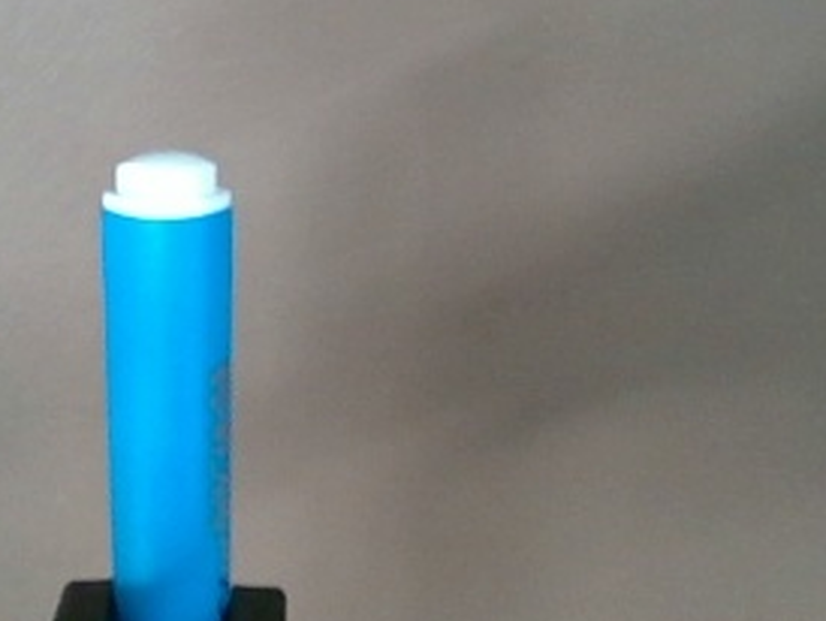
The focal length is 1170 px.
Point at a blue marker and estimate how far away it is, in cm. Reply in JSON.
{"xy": [167, 471], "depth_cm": 13.5}
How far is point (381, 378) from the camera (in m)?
0.249
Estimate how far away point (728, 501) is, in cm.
25.2
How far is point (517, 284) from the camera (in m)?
0.244
